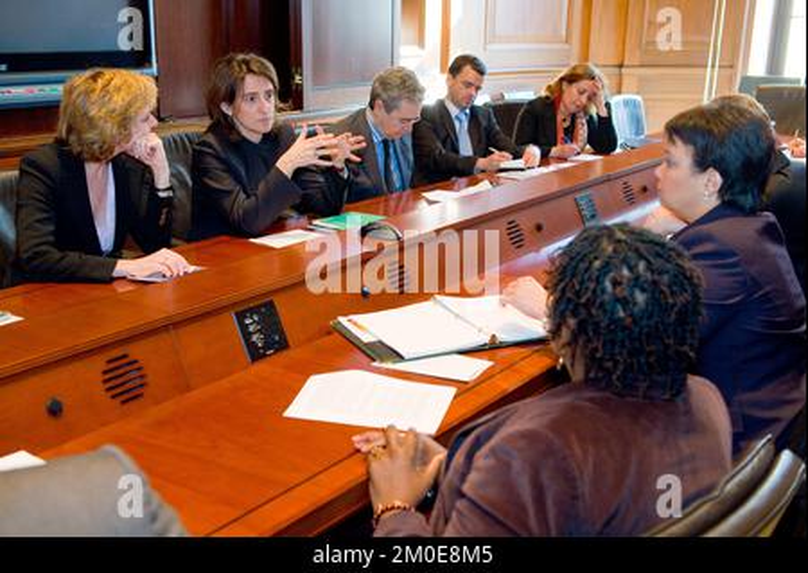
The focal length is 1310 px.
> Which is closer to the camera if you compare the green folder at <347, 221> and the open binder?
The open binder
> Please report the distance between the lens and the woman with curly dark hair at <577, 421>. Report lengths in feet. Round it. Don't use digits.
Eight feet
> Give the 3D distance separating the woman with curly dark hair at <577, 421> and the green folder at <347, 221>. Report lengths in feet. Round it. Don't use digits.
Seven feet
